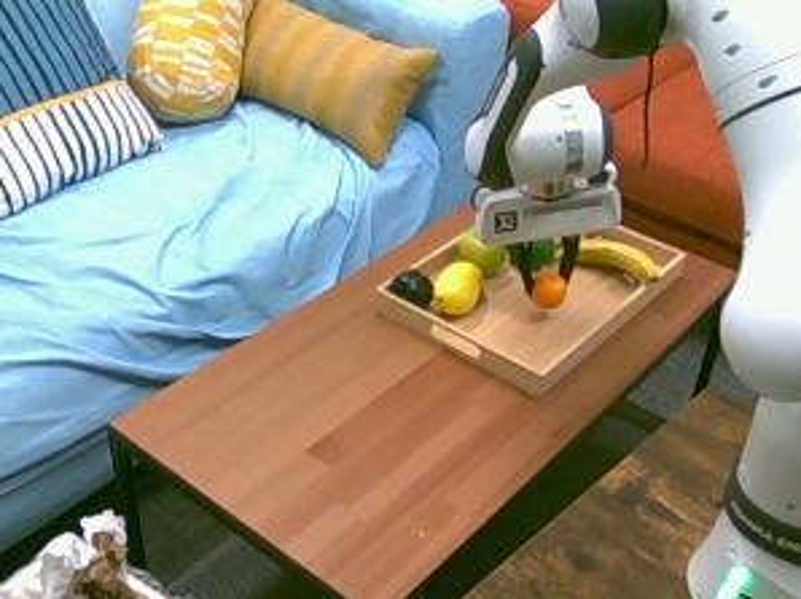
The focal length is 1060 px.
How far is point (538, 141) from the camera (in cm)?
126.3
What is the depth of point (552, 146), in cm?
126.4
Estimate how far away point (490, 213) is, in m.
1.432
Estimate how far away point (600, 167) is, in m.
1.289
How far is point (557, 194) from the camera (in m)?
1.399
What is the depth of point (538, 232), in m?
1.454
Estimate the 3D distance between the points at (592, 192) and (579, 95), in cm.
16.8
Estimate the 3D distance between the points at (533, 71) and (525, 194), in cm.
30.5
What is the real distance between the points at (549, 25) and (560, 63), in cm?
4.6
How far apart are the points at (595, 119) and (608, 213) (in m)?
0.213
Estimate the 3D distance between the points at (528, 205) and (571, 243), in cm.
9.5
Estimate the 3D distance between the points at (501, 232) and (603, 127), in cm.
23.1
